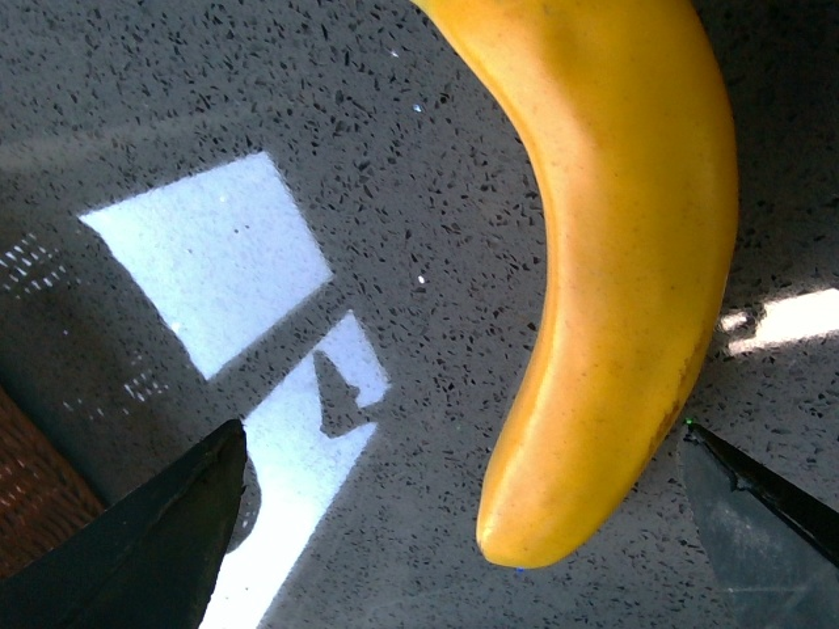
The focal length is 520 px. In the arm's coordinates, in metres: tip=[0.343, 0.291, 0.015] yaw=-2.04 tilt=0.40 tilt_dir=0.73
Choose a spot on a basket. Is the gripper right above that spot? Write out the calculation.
Basket: pixel (47, 501)
Where the gripper would land: (526, 318)
Gap right in the picture ≈ -0.226 m
Gap up in the picture ≈ -0.129 m
Picture right, in the arm's axes = (cos(yaw), sin(yaw)) = (cos(-2.04), sin(-2.04)) = (-0.452, -0.892)
Picture up, in the arm's axes = (-sin(yaw), cos(yaw)) = (0.892, -0.452)
Move = gap right · picture right + gap up · picture up = -0.226 · (-0.452, -0.892) + (-0.129) · (0.892, -0.452) = (-0.013, 0.260) m
Goal = tip + move = (0.343, 0.291) + (-0.013, 0.260) = (0.330, 0.551) m
Length of the move = √((-0.013)² + 0.260²) = 0.260 m
Lined up (within 0.02 m)? 0.260 ≥ 0.02, so no
